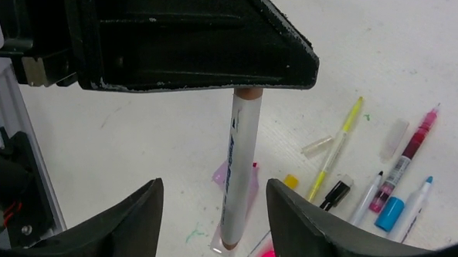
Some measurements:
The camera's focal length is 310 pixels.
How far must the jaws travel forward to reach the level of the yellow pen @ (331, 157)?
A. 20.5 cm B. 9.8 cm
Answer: B.
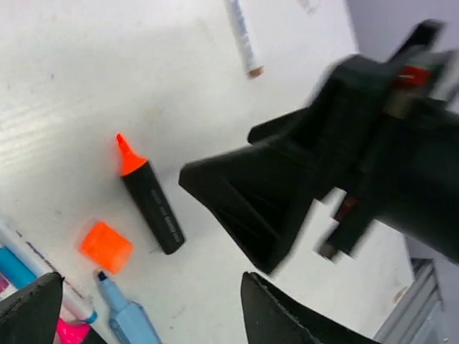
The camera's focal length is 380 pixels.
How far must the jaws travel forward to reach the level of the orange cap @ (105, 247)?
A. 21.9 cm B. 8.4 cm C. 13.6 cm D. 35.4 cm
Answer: B.
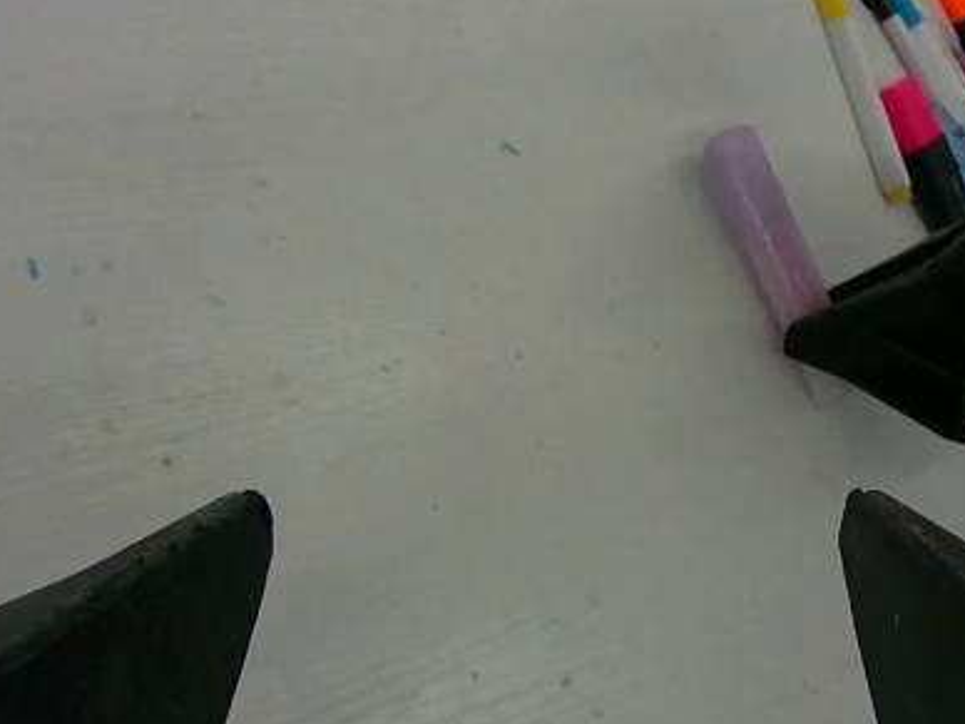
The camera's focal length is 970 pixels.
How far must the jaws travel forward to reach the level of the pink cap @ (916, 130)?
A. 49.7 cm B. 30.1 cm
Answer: B.
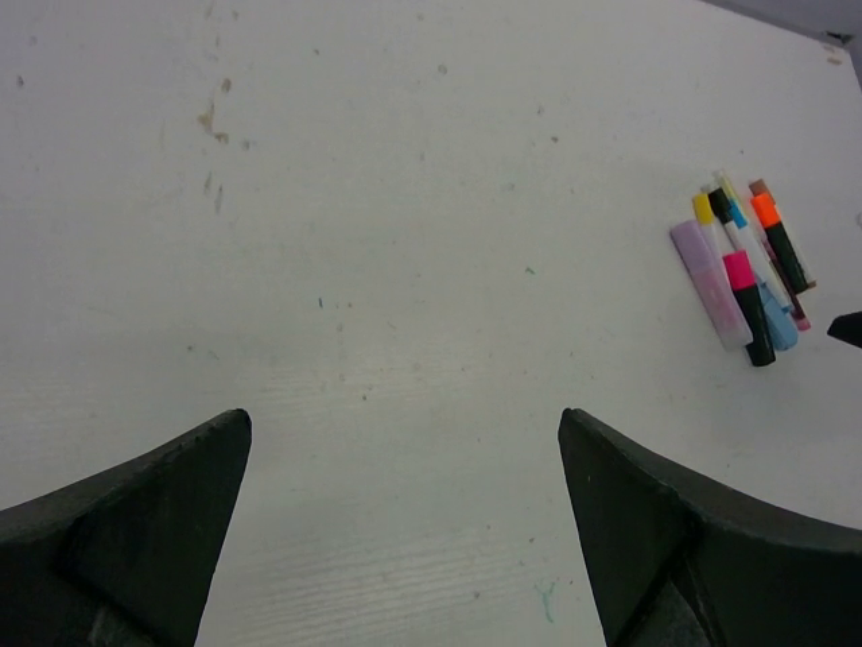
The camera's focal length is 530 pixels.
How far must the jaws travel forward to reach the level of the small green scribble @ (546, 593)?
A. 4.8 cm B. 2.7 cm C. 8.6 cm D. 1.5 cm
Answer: D.
